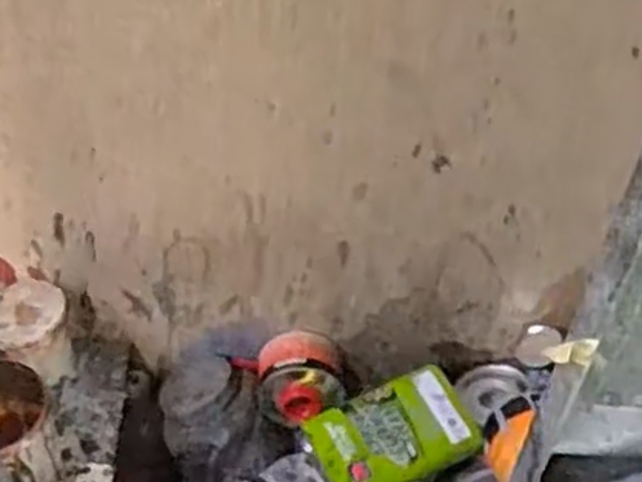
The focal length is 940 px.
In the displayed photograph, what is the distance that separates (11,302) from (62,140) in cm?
21.2

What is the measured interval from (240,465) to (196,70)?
485 millimetres

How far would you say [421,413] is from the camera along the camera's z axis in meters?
1.08

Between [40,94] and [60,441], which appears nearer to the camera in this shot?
[40,94]

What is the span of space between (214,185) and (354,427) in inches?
12.74

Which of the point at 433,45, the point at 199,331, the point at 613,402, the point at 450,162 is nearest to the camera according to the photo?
the point at 613,402

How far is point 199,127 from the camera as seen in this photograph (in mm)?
918

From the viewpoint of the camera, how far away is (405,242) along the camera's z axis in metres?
1.04

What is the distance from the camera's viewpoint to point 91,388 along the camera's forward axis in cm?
108.4

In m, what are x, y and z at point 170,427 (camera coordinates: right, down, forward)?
(-0.187, 0.229, 1.140)

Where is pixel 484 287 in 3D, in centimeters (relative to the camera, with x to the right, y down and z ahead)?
(18.0, 5.2, 108.1)

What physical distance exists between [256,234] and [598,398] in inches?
22.72

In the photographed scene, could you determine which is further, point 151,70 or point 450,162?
point 450,162

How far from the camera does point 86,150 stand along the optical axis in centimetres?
93.4

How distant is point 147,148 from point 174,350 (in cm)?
31.2

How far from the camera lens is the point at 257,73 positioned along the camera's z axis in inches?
34.49

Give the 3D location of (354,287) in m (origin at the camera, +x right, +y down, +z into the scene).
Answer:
(0.037, 0.053, 1.086)

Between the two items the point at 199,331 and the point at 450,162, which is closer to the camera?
the point at 450,162

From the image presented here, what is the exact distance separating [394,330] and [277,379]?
0.495 ft

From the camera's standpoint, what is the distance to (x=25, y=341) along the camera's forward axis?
99.1 centimetres

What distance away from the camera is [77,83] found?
0.88 m

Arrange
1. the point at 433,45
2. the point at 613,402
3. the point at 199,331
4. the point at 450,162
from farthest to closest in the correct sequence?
the point at 199,331
the point at 450,162
the point at 433,45
the point at 613,402

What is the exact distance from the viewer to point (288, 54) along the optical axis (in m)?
0.86
